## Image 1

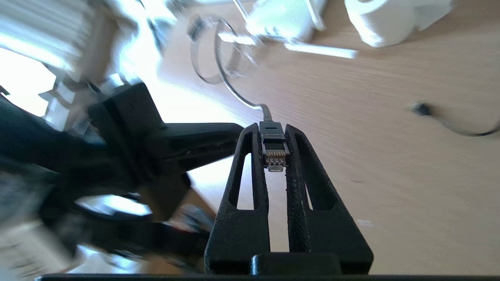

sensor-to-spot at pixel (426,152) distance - 13.7 inches
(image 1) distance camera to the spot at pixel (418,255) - 13.0 inches
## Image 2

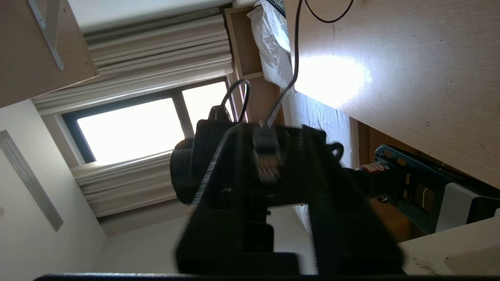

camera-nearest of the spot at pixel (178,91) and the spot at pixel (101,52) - The spot at pixel (101,52)
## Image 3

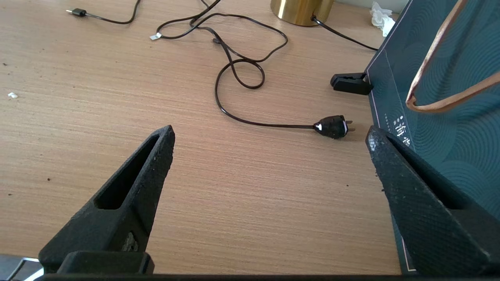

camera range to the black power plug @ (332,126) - 14.4 inches
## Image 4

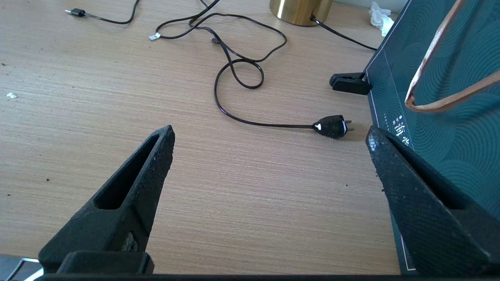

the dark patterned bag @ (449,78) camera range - 10.1 inches
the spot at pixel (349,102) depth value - 16.4 inches
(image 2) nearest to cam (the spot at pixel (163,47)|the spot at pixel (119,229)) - The spot at pixel (163,47)
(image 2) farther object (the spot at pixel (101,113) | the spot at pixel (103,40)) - The spot at pixel (101,113)
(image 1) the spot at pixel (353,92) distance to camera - 17.4 inches
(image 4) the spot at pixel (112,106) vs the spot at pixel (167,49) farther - The spot at pixel (167,49)
